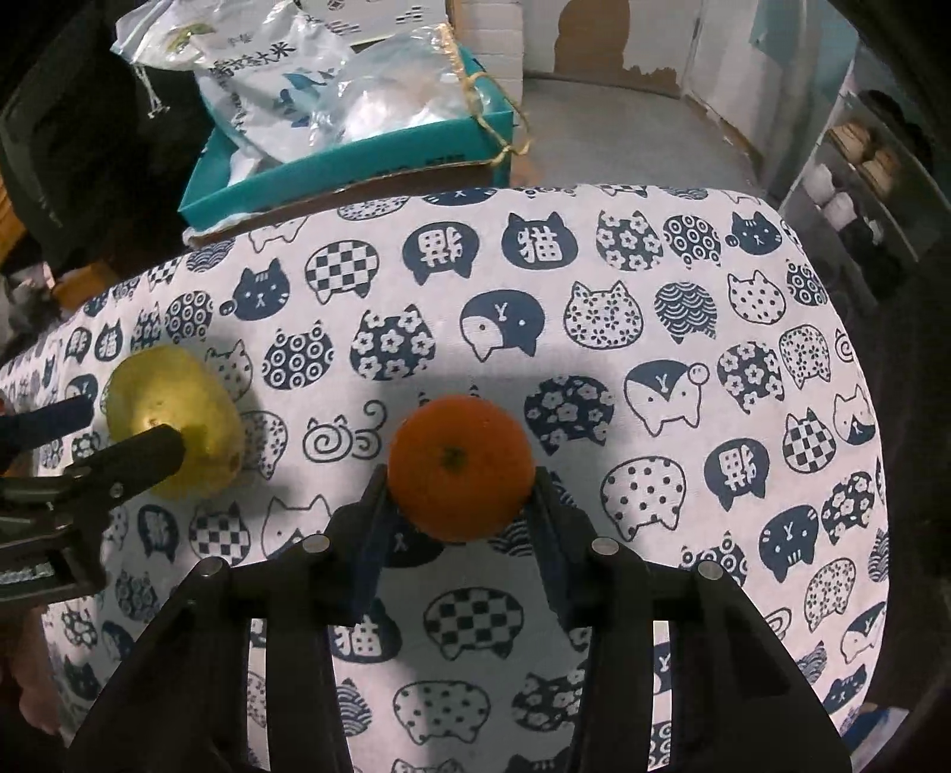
- Suppose a robot must pull the teal bin at (209, 200), not push it, so it lines up with the image centre. Which side of the teal bin at (209, 200) should the gripper hold, right or left?
= right
- Turn this picture upside down. Is the small orange at (460, 457) then on the right or left of the large yellow fruit at (160, 385)?
= left
- To push the large yellow fruit at (160, 385) toward the small orange at (460, 457), should I put my hand on the right or left side of the large yellow fruit at (160, 385), as seen from the camera?
= left
